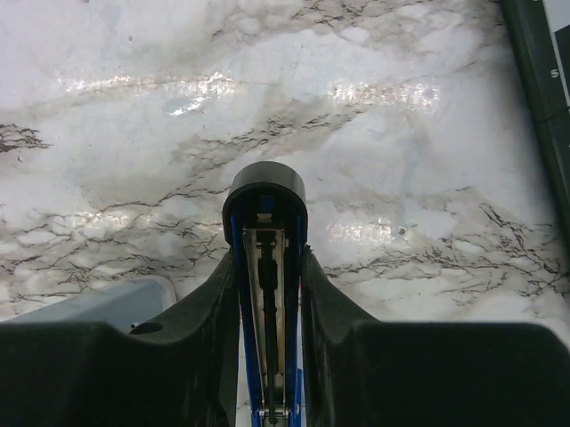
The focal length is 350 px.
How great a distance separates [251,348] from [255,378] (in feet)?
0.062

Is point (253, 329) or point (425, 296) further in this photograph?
point (425, 296)

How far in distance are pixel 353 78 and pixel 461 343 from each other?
17.5cm

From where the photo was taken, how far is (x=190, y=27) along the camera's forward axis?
178 mm

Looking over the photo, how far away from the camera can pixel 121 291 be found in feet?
0.595

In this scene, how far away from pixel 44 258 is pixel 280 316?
0.173 metres

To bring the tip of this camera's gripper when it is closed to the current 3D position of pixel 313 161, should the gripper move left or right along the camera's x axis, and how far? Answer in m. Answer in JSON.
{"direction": "right", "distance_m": 0.021}

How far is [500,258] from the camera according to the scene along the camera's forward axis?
0.216 m

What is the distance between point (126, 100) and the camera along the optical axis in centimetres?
19.0

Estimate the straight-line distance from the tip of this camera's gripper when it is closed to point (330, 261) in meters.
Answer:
0.078

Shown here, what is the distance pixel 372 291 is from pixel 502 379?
202mm

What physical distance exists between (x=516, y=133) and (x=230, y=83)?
15.9cm

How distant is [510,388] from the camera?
3.0 centimetres

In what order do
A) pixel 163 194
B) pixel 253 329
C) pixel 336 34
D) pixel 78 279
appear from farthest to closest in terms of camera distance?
pixel 78 279 → pixel 163 194 → pixel 336 34 → pixel 253 329

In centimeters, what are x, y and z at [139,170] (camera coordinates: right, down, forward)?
(-8.6, -2.6, 20.3)

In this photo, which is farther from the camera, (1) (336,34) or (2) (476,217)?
(2) (476,217)

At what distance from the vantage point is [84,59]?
0.602 ft

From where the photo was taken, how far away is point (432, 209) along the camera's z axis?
0.207 meters

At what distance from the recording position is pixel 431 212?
20.7 centimetres

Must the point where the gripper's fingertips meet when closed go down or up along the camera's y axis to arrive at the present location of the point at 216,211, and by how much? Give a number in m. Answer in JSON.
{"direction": "up", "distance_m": 0.022}

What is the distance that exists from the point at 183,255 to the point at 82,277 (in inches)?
2.77

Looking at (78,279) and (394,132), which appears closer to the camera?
(394,132)

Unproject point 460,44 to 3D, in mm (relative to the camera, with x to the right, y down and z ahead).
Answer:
(89, -88, 178)

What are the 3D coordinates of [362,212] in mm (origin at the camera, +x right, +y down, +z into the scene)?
(45, -2, 208)

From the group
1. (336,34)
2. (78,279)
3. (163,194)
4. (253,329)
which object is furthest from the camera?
(78,279)

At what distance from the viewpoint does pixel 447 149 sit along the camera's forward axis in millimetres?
195

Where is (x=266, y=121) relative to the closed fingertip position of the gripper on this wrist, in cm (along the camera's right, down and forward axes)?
(-0.5, -7.1, 4.3)
